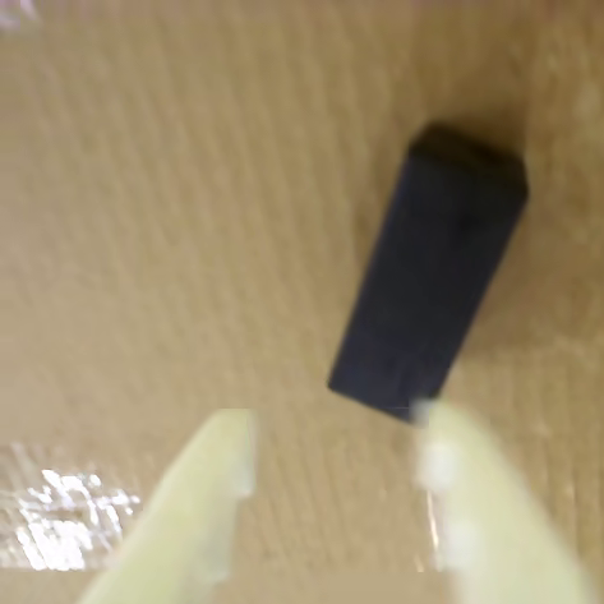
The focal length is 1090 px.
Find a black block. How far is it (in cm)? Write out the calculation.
Location: (461, 194)
Edges: (374, 406), (480, 143)
Size in the image = √((480 - 374)² + (406 - 143)²) = 284 px
True size ≈ 3.6 cm
Distance = focal length × true size / size in the image = 1090 × 3.6 / 284 = 13.8 cm
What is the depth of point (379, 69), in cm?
14.2
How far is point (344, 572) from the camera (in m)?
0.179
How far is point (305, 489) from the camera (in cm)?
17.0
